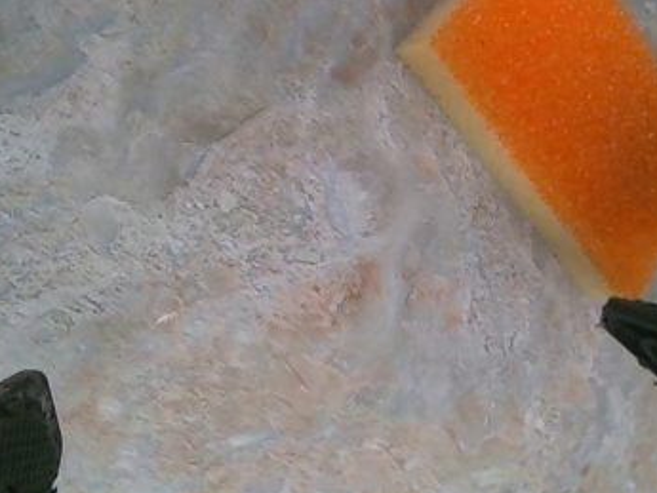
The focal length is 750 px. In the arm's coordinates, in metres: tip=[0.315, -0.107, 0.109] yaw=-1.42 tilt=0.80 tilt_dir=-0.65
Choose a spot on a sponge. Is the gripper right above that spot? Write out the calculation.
Sponge: pixel (560, 98)
Spot straight below the gripper: (162, 306)
Error right in the image ~ 0.115 m
Error up in the image ~ 0.054 m
Image right, in the arm's axes = (cos(yaw), sin(yaw)) = (cos(-1.42), sin(-1.42)) = (0.150, -0.989)
Image up, in the arm's axes = (-sin(yaw), cos(yaw)) = (0.989, 0.150)
Move = error right * image right + error up * image up = 0.115 * (0.150, -0.989) + 0.054 * (0.989, 0.150) = (0.071, -0.106) m
Goal = tip + move = (0.315, -0.107) + (0.071, -0.106) = (0.386, -0.213) m
Distance to move = sqrt(0.071**2 + (-0.106)**2) = 0.128 m
Lined up (within 0.02 m)? 0.128 >= 0.02, so no
